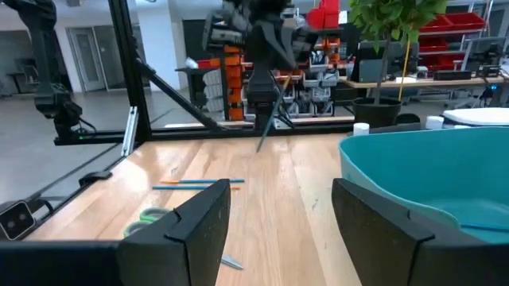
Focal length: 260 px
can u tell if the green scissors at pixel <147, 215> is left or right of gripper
Going by the photo, left.

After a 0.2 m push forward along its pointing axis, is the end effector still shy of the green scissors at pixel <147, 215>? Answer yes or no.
yes

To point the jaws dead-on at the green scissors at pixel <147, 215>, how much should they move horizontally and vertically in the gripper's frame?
The gripper should go 0.179 m to the left and 0.188 m down.

